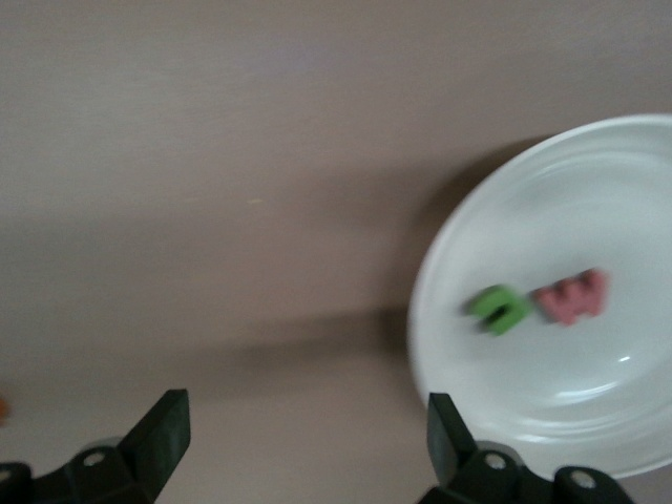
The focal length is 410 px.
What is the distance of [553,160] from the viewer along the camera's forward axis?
19.1cm

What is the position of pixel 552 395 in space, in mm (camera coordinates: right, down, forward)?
(127, 84, 239)

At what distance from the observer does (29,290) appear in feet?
0.750

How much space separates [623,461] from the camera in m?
0.234

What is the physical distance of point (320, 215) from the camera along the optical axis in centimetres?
21.6

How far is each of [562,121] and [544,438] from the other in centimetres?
18.1

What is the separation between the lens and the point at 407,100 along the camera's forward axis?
0.656ft

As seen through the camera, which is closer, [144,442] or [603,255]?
[144,442]

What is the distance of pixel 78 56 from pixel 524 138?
224mm

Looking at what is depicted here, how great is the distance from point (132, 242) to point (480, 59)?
202 mm

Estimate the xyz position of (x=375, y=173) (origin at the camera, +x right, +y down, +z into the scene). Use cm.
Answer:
(1.9, -4.1, 21.0)

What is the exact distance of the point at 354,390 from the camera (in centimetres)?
24.4

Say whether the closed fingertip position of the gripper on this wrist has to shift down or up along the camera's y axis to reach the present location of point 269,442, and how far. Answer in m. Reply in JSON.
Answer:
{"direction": "down", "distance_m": 0.059}

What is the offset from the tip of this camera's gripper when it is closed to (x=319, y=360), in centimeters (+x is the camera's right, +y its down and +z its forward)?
(0.0, 0.3, 7.5)

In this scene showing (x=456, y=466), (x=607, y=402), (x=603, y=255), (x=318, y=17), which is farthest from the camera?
(x=607, y=402)

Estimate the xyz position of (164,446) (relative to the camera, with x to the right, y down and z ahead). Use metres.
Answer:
(-0.055, 0.061, 0.127)

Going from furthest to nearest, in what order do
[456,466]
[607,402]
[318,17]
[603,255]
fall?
1. [607,402]
2. [603,255]
3. [318,17]
4. [456,466]

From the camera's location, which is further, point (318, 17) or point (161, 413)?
point (318, 17)

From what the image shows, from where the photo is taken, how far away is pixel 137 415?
0.822ft

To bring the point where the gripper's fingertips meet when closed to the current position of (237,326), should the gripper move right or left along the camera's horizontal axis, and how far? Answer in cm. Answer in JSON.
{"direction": "left", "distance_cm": 4.7}

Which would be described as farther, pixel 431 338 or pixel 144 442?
pixel 431 338

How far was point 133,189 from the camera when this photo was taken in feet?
0.698

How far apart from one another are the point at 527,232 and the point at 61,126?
246 millimetres

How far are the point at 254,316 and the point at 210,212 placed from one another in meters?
0.063

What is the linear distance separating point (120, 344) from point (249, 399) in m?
0.083

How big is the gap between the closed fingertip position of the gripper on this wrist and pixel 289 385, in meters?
0.084

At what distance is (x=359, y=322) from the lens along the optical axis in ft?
0.762
